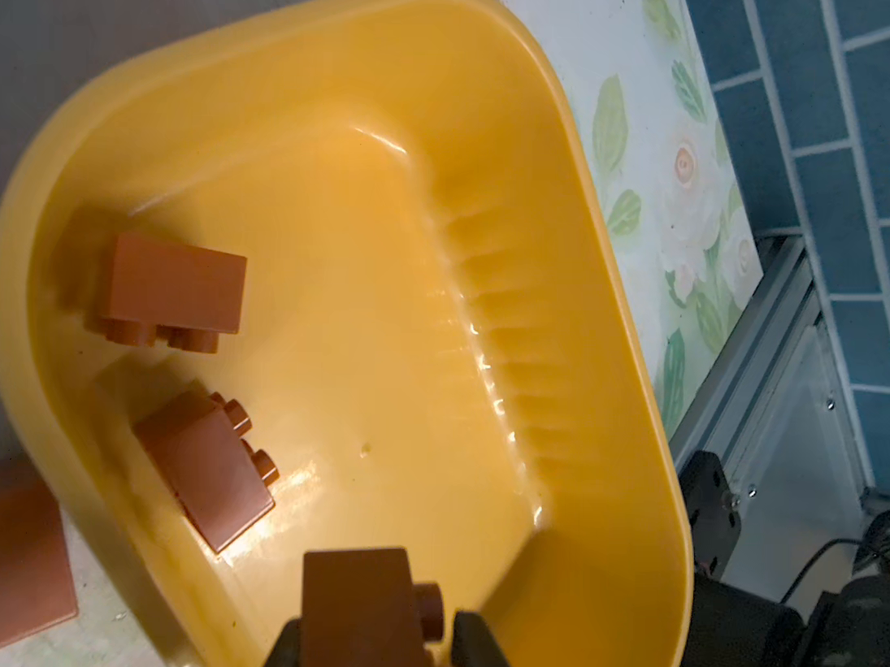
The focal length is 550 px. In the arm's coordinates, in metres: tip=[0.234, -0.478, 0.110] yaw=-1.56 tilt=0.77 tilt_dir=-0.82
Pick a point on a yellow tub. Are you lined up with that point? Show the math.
Yellow tub: at (540, 72)
Spot straight below the gripper: (236, 529)
Offset right in the image ≈ 0.066 m
Offset up in the image ≈ 0.114 m
Image right, in the arm's axes = (cos(yaw), sin(yaw)) = (cos(-1.56), sin(-1.56)) = (0.011, -1.000)
Image up, in the arm's axes = (-sin(yaw), cos(yaw)) = (1.000, 0.011)
Move = offset right × image right + offset up × image up = 0.066 × (0.011, -1.000) + 0.114 × (1.000, 0.011) = (0.115, -0.065) m
New position = tip + move = (0.234, -0.478) + (0.115, -0.065) = (0.349, -0.543) m
Length of the move = √(0.115² + (-0.065)²) = 0.132 m
Lined up (within 0.02 m)? 0.132 ≥ 0.02, so no
